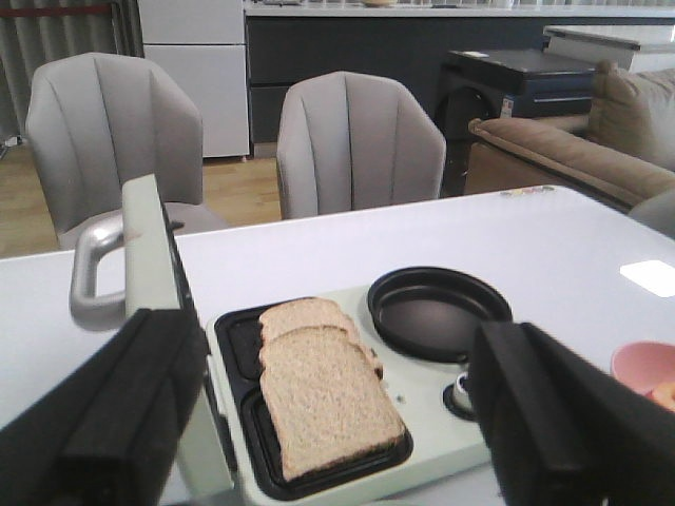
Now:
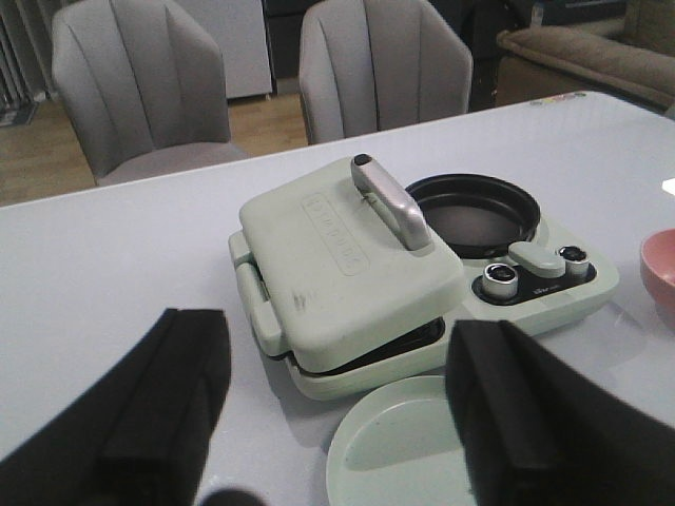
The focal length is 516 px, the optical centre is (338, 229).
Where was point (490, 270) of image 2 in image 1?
[462, 380]
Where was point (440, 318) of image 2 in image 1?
[408, 434]
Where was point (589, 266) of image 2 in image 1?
hidden
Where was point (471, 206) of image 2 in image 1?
[444, 301]
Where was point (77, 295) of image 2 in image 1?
[17, 376]
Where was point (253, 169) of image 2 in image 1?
[223, 242]
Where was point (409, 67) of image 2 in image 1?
[385, 148]
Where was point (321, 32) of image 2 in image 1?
[302, 108]
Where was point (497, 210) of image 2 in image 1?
[469, 308]
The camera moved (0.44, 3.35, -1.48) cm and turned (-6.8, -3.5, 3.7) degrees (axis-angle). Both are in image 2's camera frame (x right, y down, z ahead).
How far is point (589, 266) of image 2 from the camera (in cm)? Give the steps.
Same point in image 1: hidden, so can't triangulate
Estimated depth ≈ 53.3 cm
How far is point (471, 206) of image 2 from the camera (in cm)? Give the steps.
Same point in image 1: (444, 301)
Lens distortion: small
Corrected for the turn = (444, 301) rotated by (6.8, 3.5, -3.7) degrees = (479, 232)
Parallax in y = 232 − 206 = 26 px
Pixels from centre = 232 − 229 = 3 px
Depth = (focal length × move down − pixels from centre × move ahead) ÷ parallax = (516 × 3.35 − 3 × (-1.48)) ÷ 26 = (1728.6 − (-4.44)) ÷ 26 = 1733.04 ÷ 26 = 66.7 cm
